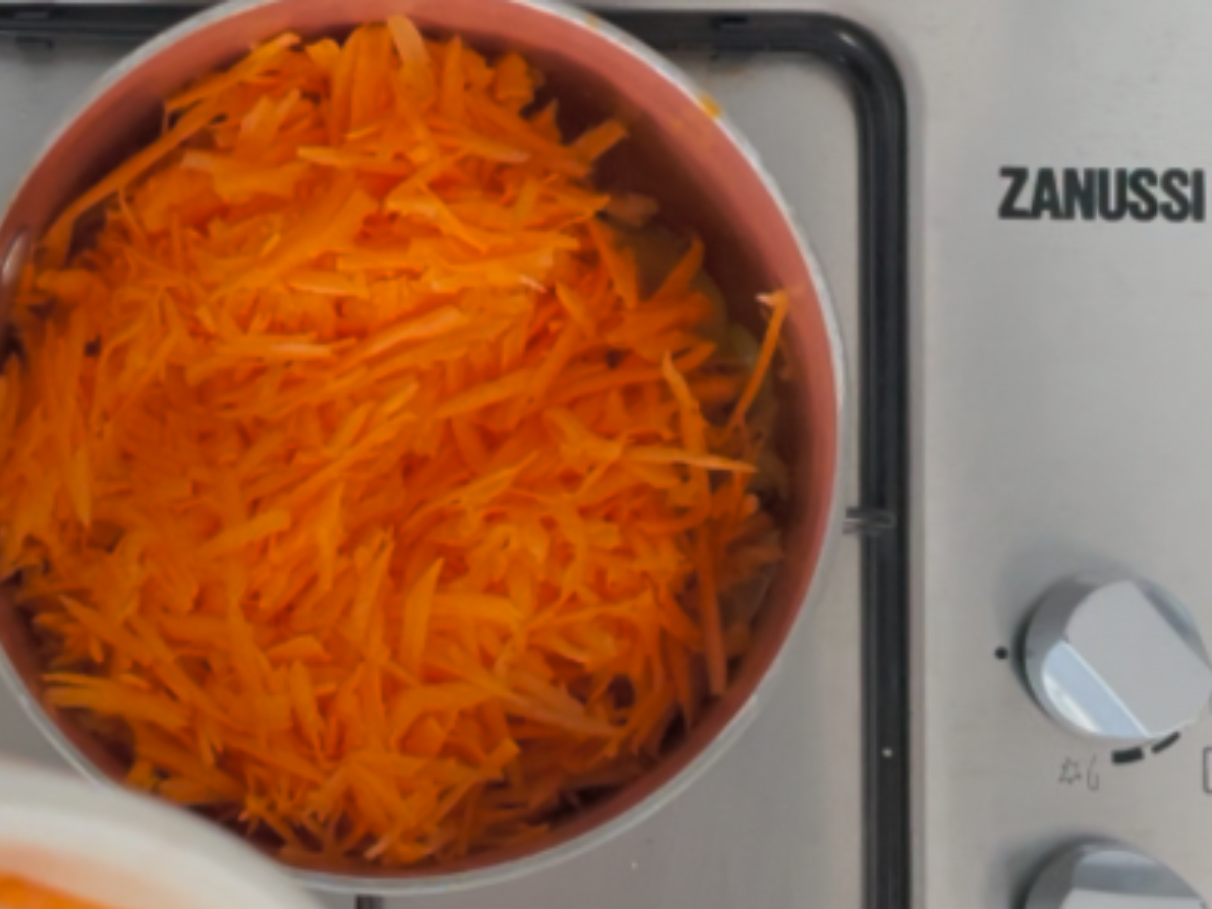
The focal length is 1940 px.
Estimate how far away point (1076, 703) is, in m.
0.392
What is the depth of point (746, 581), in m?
0.392
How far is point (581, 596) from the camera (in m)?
0.383
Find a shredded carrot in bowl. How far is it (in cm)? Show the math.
Location: (383, 459)
Endpoints: (236, 68), (523, 837)
Size in pixels = √((523 − 236)² + (837 − 68)²) = 821 px
Real size ≈ 16.2 cm
Distance from the camera = focal length × real size ÷ size in pixels = 1940 × 16.2 ÷ 821 = 38.3 cm
